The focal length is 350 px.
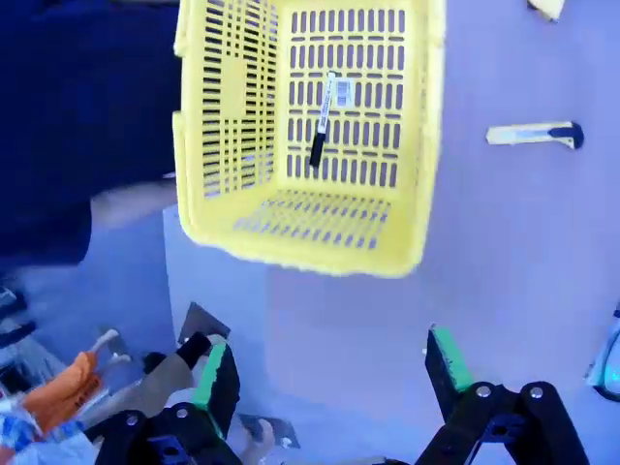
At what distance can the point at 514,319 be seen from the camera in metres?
0.47

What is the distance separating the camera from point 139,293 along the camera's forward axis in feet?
6.75

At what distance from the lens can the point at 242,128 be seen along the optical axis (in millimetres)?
435

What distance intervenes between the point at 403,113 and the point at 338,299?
306mm

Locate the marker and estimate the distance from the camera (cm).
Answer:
(322, 117), 47.1 cm

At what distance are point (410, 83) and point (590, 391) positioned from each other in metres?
0.61

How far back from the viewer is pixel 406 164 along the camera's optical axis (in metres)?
0.46

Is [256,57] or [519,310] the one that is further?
[519,310]

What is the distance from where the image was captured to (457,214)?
0.46m

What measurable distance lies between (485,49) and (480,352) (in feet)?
1.50

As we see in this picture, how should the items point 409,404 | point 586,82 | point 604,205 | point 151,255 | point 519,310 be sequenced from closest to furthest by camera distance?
point 586,82 < point 604,205 < point 519,310 < point 409,404 < point 151,255

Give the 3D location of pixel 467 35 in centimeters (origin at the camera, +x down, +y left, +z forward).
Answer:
(-28.5, -20.7, 38.0)

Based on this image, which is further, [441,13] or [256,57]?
[256,57]

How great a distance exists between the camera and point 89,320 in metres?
2.37

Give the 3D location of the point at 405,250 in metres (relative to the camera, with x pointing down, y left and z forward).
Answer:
(0.003, -0.085, 0.318)

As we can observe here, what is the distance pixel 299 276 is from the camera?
578 mm

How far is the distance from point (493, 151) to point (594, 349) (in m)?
0.38

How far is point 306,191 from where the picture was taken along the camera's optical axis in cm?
51.1
